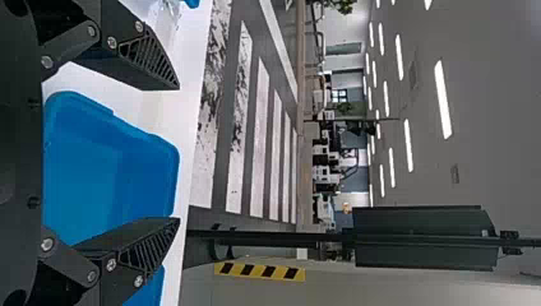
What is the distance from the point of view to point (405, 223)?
1539mm

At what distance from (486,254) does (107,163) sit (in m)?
1.721

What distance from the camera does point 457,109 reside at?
3751 millimetres

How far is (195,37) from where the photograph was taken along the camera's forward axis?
72.9 cm

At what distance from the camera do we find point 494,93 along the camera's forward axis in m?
2.957

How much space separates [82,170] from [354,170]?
7.264 m

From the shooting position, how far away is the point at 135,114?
50.3cm

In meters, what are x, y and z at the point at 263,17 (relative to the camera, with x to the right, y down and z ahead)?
(-0.166, -2.080, 4.253)

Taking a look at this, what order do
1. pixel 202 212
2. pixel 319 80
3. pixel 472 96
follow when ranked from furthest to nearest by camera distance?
pixel 319 80
pixel 472 96
pixel 202 212

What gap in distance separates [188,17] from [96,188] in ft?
1.597

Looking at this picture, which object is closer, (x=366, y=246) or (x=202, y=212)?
(x=366, y=246)

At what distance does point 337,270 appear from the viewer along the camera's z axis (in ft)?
7.295

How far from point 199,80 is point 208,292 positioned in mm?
2072

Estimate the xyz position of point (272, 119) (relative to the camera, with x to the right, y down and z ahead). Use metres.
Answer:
(-0.031, -0.548, 4.654)

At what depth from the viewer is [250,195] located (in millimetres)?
3442

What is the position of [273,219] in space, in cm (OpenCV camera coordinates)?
(-0.9, 110.6, 449.5)

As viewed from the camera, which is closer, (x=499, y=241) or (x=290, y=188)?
(x=499, y=241)

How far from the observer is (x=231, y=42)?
9.786ft

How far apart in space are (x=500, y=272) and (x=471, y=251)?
1.569m

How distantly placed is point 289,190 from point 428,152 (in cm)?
267.3

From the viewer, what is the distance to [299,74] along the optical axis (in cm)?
671.5

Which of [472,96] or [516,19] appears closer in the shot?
[516,19]

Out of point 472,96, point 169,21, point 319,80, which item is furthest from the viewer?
point 319,80
